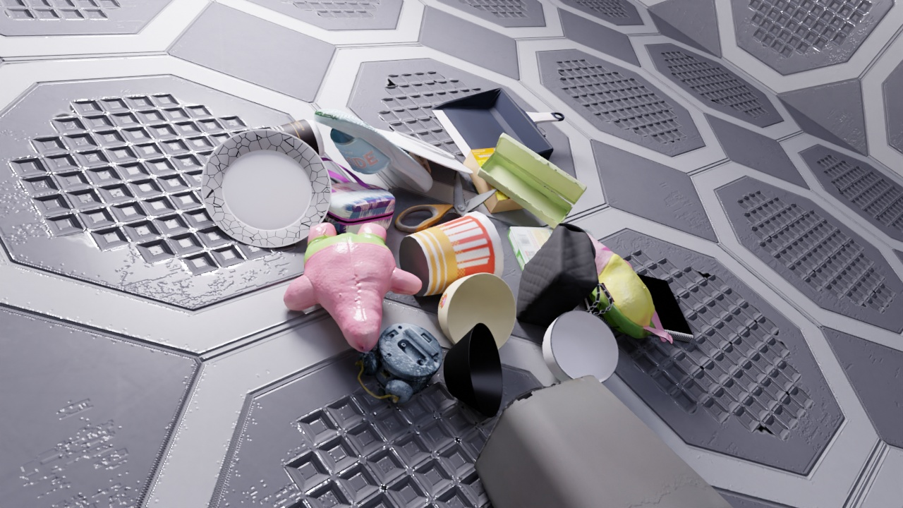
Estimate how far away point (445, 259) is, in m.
0.935
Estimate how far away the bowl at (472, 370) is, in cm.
86.4
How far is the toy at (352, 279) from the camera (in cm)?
88.5
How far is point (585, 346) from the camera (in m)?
0.933
